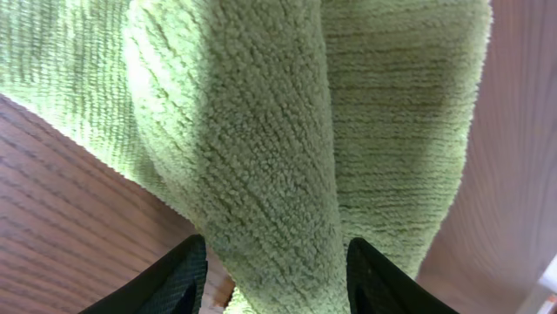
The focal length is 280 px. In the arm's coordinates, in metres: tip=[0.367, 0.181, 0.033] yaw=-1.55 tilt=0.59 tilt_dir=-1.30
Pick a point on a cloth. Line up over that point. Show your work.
Cloth: pixel (277, 110)
Where the gripper would land: (272, 256)
Error right in the picture: about 0.003 m
Error up in the picture: about 0.049 m
Picture right, in the arm's axes = (cos(yaw), sin(yaw)) = (cos(-1.55), sin(-1.55)) = (0.021, -1.000)
Picture up, in the arm's axes = (-sin(yaw), cos(yaw)) = (1.000, 0.021)
Move = error right * picture right + error up * picture up = 0.003 * (0.021, -1.000) + 0.049 * (1.000, 0.021) = (0.049, -0.002) m
Target = tip + move = (0.367, 0.181) + (0.049, -0.002) = (0.416, 0.179) m
Length of the move = sqrt(0.049^2 + (-0.002)^2) = 0.049 m
Lined up to begin with (within 0.02 m)? 0.049 >= 0.02, so no
